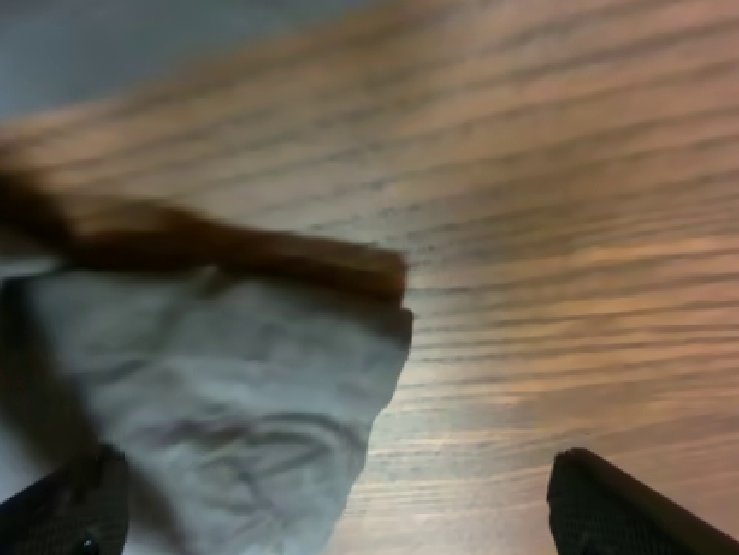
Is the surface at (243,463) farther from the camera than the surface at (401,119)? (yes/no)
Yes.
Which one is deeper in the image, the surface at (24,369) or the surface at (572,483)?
The surface at (24,369).
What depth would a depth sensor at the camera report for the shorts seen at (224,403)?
6.4 in.
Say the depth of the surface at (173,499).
6.8 in.
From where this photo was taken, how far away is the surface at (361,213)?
5.6 in.
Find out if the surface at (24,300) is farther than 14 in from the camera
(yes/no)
No.
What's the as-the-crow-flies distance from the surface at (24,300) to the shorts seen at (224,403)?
2.4 in.
